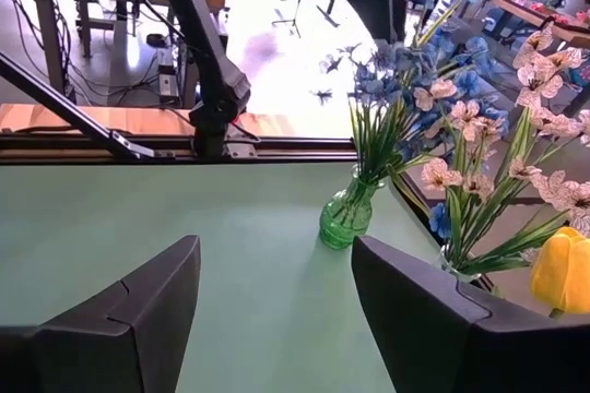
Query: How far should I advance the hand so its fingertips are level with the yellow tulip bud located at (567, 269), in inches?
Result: 2.4 inches.
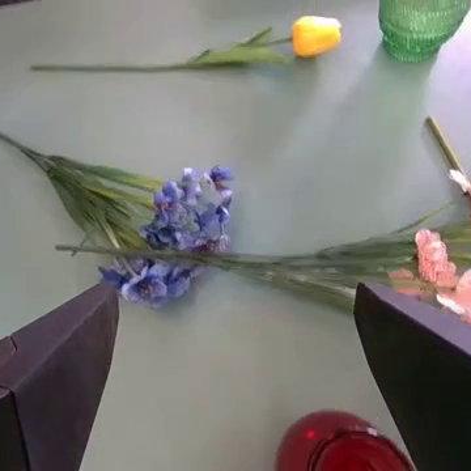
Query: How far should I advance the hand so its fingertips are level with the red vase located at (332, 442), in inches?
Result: 1.5 inches.
